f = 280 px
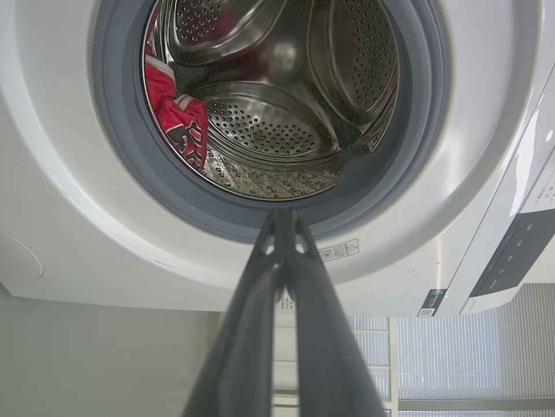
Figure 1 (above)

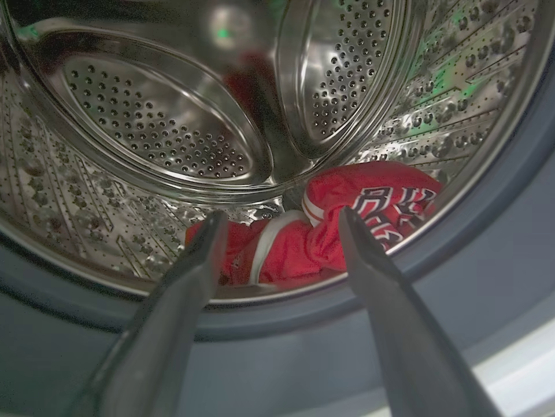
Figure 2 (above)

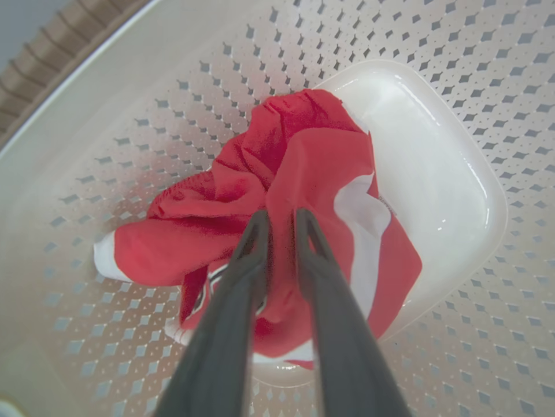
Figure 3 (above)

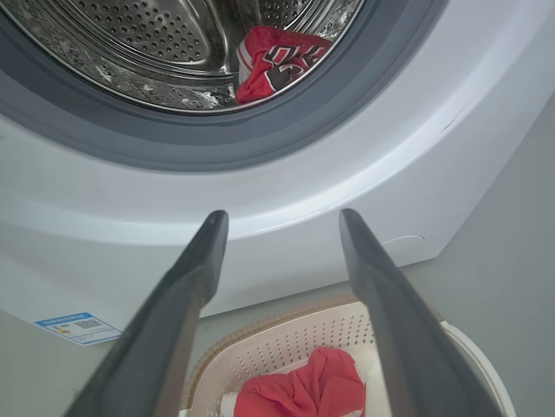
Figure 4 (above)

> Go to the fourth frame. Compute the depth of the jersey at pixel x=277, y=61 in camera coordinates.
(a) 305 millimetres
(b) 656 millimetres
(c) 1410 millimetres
a
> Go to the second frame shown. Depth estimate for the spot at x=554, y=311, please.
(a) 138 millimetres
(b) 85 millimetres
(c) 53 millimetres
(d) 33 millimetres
a
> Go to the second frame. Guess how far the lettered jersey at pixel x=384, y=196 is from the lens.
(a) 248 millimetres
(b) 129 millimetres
a
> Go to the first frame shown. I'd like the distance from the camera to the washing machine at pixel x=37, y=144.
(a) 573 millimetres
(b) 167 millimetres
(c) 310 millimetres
c
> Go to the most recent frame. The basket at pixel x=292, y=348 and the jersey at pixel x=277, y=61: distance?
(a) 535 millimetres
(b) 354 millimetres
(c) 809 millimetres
b
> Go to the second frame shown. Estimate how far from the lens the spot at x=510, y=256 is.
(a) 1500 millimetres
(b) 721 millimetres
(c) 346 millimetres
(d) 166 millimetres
d
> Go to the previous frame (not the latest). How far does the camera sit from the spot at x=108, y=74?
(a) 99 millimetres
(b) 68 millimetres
a
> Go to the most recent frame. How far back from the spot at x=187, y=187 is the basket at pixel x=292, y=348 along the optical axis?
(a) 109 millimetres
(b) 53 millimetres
a
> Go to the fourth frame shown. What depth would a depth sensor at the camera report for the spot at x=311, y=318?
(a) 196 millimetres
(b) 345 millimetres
b
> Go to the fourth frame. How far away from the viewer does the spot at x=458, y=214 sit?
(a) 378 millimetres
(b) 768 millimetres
a
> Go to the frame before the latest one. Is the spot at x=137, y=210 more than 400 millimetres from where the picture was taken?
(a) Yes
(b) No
b
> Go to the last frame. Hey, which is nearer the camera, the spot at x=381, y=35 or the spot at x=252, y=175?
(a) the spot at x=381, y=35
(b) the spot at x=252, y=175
a
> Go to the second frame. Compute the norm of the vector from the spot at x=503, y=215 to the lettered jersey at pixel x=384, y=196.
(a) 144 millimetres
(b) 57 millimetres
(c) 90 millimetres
c
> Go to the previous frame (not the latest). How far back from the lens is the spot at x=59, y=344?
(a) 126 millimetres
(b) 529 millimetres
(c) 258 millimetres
a
